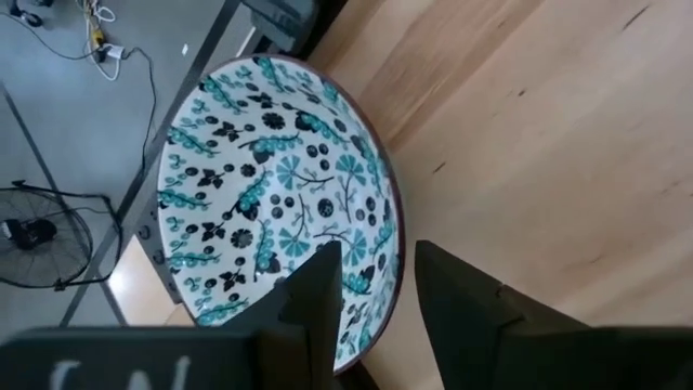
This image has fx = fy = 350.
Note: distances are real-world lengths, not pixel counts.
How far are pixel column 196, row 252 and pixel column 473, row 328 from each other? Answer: 131 millimetres
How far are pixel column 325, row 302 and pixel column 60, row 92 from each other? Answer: 2636 millimetres
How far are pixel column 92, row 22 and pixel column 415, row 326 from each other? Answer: 2282 millimetres
